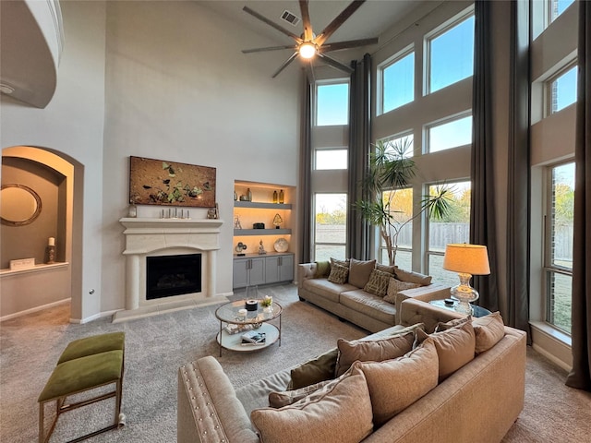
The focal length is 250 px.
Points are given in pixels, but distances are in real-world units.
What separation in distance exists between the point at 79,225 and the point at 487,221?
19.8ft

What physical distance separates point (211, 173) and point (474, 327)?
184 inches

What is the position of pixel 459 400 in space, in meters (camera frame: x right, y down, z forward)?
(0.82, 0.90, 1.24)

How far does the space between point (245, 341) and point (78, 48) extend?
4.70m

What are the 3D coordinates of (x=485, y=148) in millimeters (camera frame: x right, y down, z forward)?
(2813, -1088, 3666)

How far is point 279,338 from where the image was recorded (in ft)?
10.1

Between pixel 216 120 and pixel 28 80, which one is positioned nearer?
pixel 28 80

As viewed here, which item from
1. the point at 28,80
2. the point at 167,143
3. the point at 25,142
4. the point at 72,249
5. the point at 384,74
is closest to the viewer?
the point at 28,80

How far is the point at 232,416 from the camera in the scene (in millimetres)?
1059

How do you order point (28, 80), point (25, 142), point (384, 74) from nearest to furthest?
1. point (28, 80)
2. point (25, 142)
3. point (384, 74)

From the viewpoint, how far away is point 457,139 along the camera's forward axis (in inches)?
169

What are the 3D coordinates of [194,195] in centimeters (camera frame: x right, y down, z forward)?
(-194, -51, 475)

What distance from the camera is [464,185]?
420 cm

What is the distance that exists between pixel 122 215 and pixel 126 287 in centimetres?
121

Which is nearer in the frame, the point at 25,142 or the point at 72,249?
the point at 25,142

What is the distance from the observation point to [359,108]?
18.6 ft

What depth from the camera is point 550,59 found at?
2947 mm

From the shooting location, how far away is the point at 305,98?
246 inches

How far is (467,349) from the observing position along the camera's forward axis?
147cm

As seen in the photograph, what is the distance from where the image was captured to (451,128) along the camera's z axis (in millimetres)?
4430

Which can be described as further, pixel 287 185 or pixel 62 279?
pixel 287 185

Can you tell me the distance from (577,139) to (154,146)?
5636 mm

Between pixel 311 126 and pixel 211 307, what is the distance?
4677 mm
